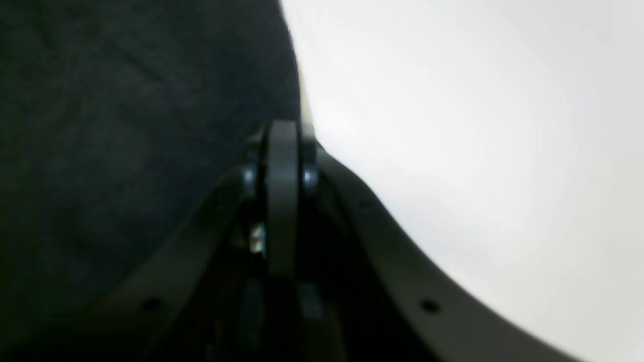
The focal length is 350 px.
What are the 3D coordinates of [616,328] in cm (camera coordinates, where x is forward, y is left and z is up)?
(16.4, -12.7, -6.4)

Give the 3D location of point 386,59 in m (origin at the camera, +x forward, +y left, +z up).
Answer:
(0.178, -0.031, 0.060)

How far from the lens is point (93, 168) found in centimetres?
15.7

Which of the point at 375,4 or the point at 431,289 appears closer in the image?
the point at 431,289

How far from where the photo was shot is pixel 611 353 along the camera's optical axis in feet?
0.53

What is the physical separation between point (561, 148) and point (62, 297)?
23.9 cm

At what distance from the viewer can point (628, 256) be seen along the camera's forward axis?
16.7 cm

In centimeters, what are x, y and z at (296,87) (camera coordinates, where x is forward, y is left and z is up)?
(16.9, 1.3, 4.5)

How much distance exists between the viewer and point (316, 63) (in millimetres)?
177

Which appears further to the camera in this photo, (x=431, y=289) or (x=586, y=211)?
(x=586, y=211)

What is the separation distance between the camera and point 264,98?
0.16 meters

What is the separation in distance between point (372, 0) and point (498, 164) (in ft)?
0.33

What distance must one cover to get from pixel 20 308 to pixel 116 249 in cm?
5.2

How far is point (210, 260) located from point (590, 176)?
17.9 centimetres

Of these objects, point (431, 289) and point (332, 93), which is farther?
point (332, 93)

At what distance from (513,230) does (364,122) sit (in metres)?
0.08

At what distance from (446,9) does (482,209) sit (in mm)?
100

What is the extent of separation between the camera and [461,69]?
178 millimetres

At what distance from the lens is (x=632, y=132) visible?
174mm

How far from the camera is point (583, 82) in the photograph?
0.18 metres

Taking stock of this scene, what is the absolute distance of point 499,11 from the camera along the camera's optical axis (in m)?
0.18
